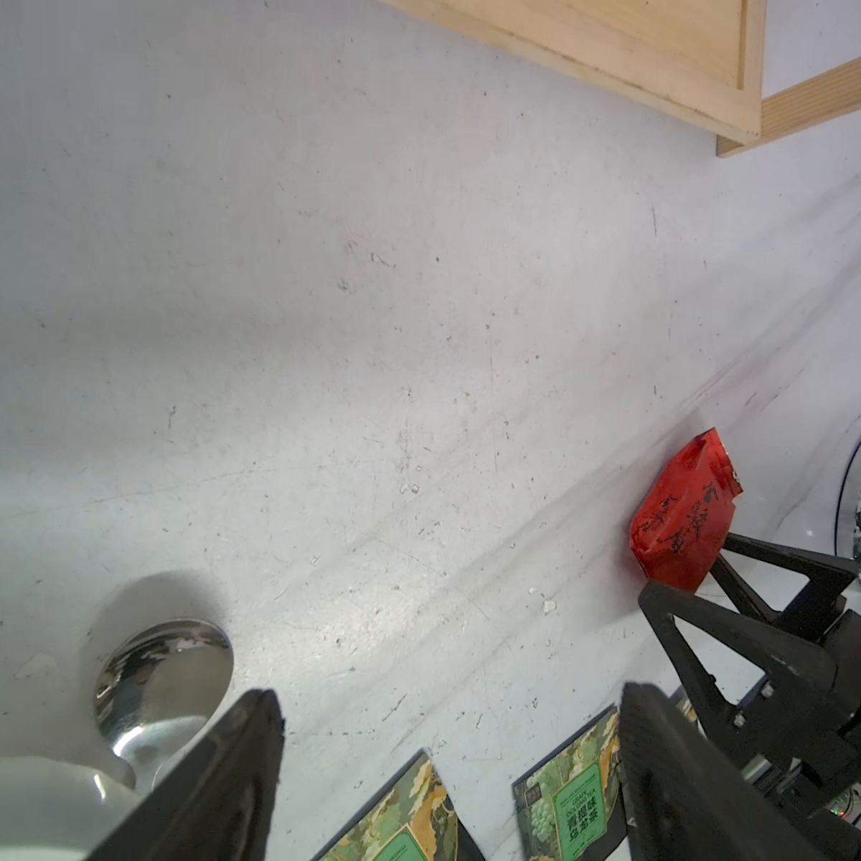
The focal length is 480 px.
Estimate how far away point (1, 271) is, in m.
0.123
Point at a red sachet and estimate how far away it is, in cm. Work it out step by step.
Pixel: (679, 530)
Endpoints: (652, 578), (725, 451)
Apparent size = sqrt((725 - 652)^2 + (578 - 451)^2) = 146 px
Actual size ≈ 8.0 cm
Distance = focal length * actual size / apparent size = 480 * 8.0 / 146 = 26.3 cm
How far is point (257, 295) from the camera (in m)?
0.156
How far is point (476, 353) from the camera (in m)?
0.205
